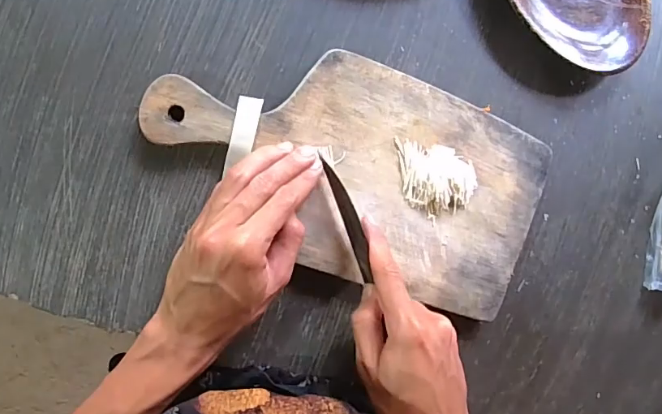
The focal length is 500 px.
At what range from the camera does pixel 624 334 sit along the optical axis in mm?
468

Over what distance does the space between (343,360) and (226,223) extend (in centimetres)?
16.2

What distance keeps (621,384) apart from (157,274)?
506mm

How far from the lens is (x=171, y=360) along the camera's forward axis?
0.32 metres

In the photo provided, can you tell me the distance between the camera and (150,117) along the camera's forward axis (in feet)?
1.07

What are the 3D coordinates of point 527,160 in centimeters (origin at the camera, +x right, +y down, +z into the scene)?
(16.6, -4.2, 39.7)

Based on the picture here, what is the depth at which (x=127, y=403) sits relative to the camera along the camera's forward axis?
30.6 centimetres

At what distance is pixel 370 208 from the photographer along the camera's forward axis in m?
0.37

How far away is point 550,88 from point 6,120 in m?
0.45

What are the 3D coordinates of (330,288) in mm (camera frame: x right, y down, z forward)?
(0, 62, 381)

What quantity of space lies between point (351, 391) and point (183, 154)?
0.749 ft

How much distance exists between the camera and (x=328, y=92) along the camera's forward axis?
0.35 metres

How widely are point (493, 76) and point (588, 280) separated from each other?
8.62 inches

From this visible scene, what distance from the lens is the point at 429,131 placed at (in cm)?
37.5

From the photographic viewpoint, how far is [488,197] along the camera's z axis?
0.39 metres

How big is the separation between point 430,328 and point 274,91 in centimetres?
19.9

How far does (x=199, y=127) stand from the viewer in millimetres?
336

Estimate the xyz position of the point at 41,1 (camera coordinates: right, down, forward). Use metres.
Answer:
(-0.211, -0.166, 0.311)
